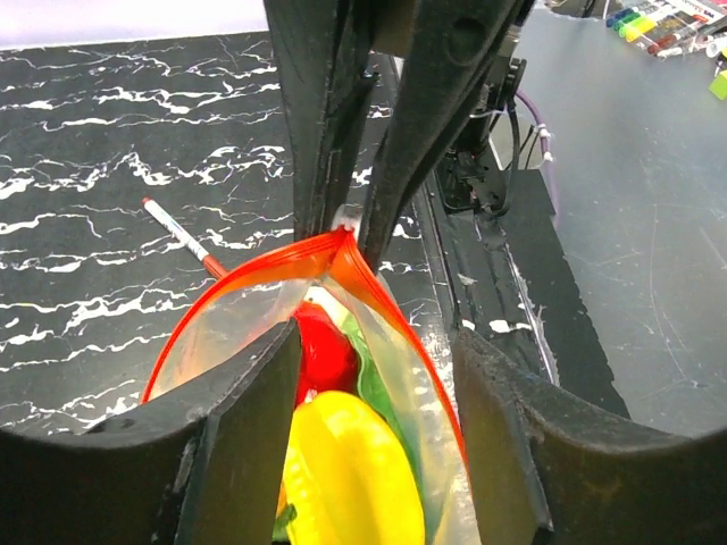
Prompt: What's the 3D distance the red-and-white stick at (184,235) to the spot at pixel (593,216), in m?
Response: 0.415 metres

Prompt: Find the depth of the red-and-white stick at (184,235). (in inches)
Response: 19.0 inches

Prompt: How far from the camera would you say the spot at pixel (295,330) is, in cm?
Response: 14.1 centimetres

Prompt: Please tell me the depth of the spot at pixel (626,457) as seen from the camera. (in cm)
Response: 4.3 centimetres

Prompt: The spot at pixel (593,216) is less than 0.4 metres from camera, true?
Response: no

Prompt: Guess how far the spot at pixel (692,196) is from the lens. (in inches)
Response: 20.5 inches

